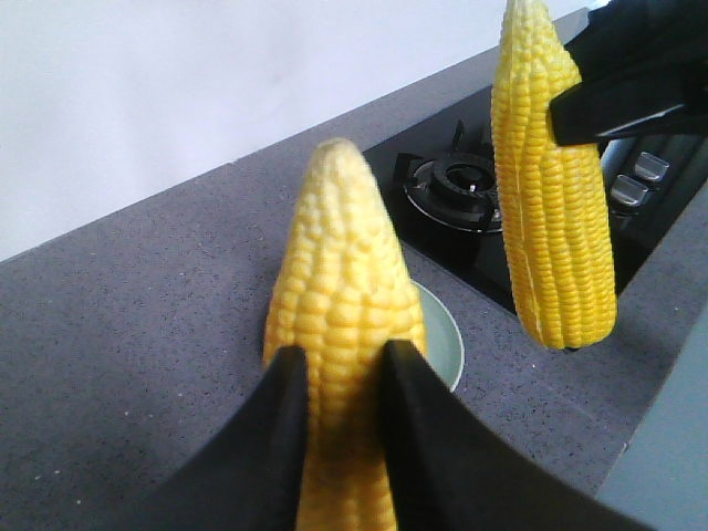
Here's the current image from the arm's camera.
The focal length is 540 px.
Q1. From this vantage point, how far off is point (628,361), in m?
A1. Around 0.576 m.

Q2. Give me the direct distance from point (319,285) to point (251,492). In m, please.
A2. Straight line: 0.052 m.

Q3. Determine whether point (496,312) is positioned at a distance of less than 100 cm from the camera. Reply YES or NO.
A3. YES

